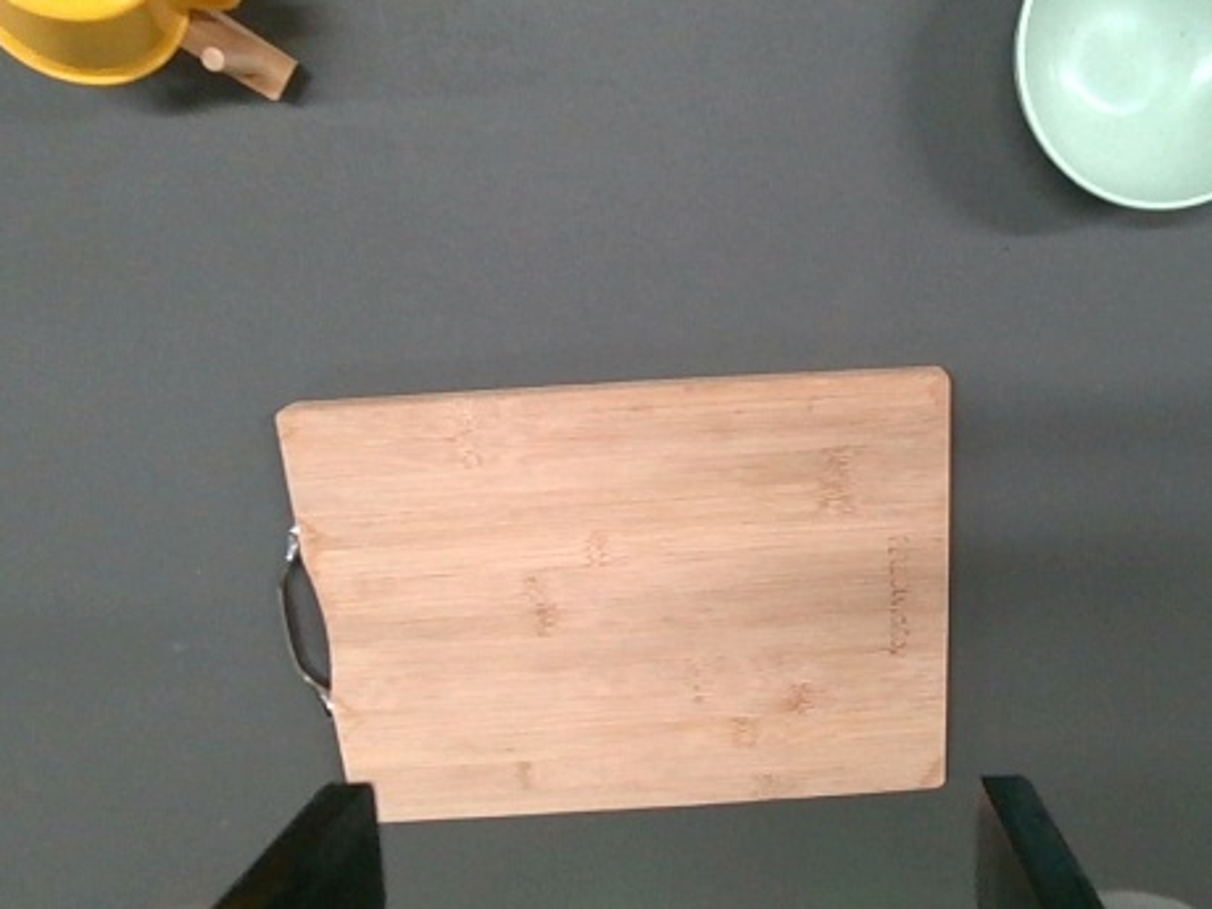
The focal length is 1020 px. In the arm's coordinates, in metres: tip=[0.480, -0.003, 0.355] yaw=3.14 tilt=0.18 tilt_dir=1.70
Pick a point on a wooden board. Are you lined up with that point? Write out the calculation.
Wooden board: at (620, 594)
Going straight down, the gripper lands at: (705, 395)
Offset right in the image: about -0.048 m
Offset up in the image: about -0.104 m
Image right, in the arm's axes = (cos(yaw), sin(yaw)) = (cos(3.14), sin(3.14)) = (-1.000, 0.002)
Image up, in the arm's axes = (-sin(yaw), cos(yaw)) = (-0.002, -1.000)
Move = offset right * image right + offset up * image up = -0.048 * (-1.000, 0.002) + (-0.104) * (-0.002, -1.000) = (0.048, 0.104) m
Goal = tip + move = (0.480, -0.003) + (0.048, 0.104) = (0.528, 0.101) m
Distance to move = sqrt(0.048^2 + 0.104^2) = 0.115 m
Lined up (within 0.02 m)? 0.115 >= 0.02, so no
